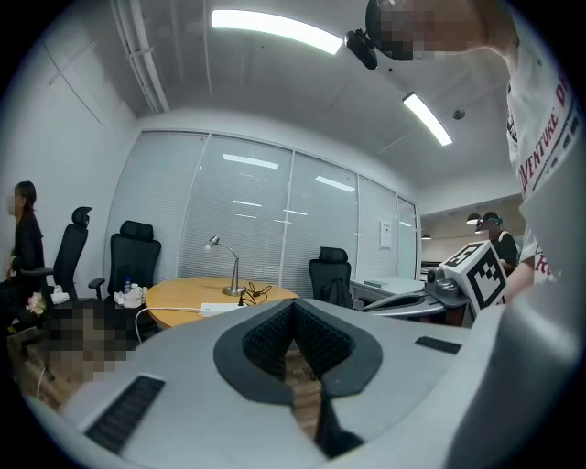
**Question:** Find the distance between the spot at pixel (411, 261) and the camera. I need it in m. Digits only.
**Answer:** 2.46

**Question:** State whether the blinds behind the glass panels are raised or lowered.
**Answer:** Lowered

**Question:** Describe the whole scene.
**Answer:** A wide fisheye view shows a room with white walls, glass panels and bright ceiling lights. A round wooden table holds a silver desk lamp, a white power strip and a coiled black cable, with black office chairs around it. A person in dark clothes is at the left, another person in a white printed shirt is close by on the right, and grey gripper parts fill the foreground.

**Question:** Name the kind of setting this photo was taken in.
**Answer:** An indoor office

